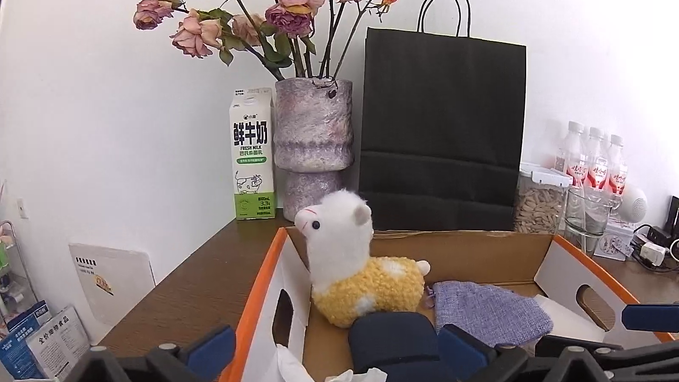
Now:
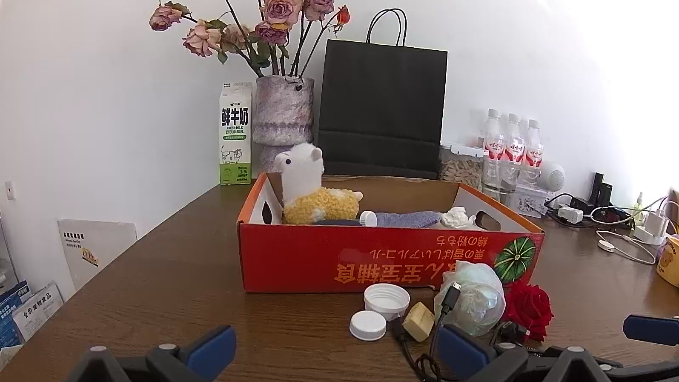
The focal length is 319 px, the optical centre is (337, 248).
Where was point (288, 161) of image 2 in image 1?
[316, 224]
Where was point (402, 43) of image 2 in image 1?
[466, 33]
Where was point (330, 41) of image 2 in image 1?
[370, 31]
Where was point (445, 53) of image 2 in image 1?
[523, 48]
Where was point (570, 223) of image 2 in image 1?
[655, 266]
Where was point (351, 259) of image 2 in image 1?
out of view
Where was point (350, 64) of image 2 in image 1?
[400, 60]
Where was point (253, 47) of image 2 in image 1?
[269, 42]
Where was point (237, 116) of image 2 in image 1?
[253, 132]
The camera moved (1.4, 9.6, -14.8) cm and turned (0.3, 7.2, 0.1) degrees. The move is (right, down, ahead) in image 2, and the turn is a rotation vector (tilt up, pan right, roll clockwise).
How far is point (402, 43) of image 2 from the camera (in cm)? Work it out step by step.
Match in image 1: (466, 33)
Lens distortion: too large to triangulate
Depth by eye ≈ 61.5 cm
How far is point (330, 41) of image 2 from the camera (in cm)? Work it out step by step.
Match in image 1: (370, 31)
Lens distortion: too large to triangulate
Depth by eye ≈ 55.1 cm
